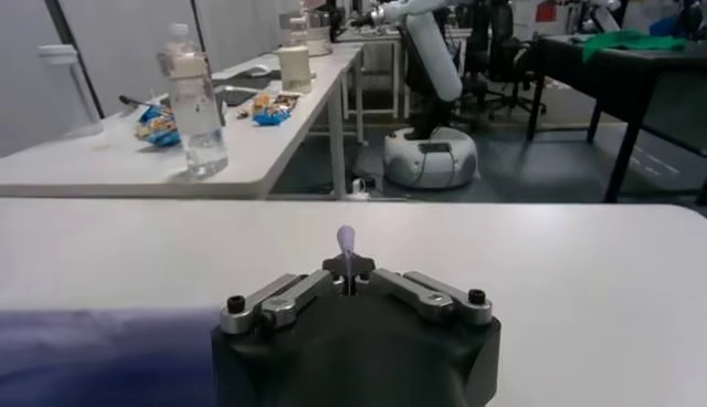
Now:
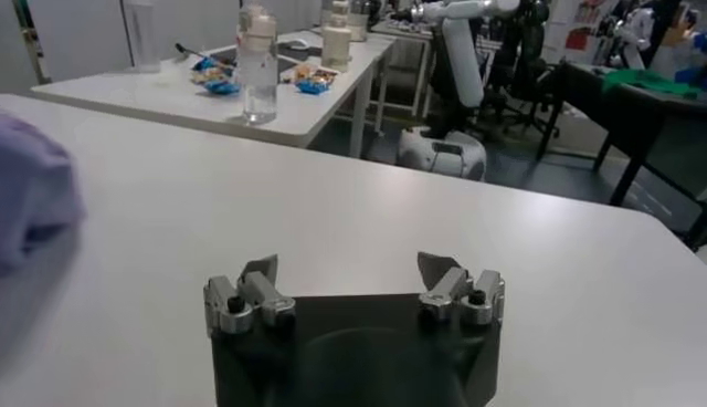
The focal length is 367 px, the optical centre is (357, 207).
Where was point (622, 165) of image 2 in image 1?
[618, 131]
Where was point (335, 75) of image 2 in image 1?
[297, 98]
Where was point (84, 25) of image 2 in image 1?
[32, 91]
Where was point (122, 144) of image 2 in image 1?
[34, 238]
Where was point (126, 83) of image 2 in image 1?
[60, 152]
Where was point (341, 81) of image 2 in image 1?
[306, 102]
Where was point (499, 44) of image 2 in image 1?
[469, 31]
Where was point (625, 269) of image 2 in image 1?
[686, 301]
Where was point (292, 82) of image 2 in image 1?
[249, 115]
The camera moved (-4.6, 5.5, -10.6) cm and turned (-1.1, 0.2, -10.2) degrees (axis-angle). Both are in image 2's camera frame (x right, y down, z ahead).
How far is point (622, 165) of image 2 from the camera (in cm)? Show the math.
In image 1: (618, 131)
Lens distortion: small
With the camera's turn undone = (618, 131) rotated by (1.1, -0.2, 10.2) degrees = (627, 171)
Disparity in y = 171 - 165 = 6 px, too small to triangulate
Estimated depth: about 312.5 cm
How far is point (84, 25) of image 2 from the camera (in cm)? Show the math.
In image 1: (32, 91)
Lens distortion: small
With the camera's turn undone = (32, 91) rotated by (1.1, -0.2, 10.2) degrees = (54, 26)
Disparity in x = 54 - 84 = -30 px
Pixels from centre = 54 - 357 = -303 px
Depth = (focal length * move right - pixels from centre * move ahead) / disparity = (367 * (-4.6) - (-303) * (-10.6)) / (-30) = (-1688.2 - 3211.8) / (-30) = -4900 / (-30) = 163.3 cm
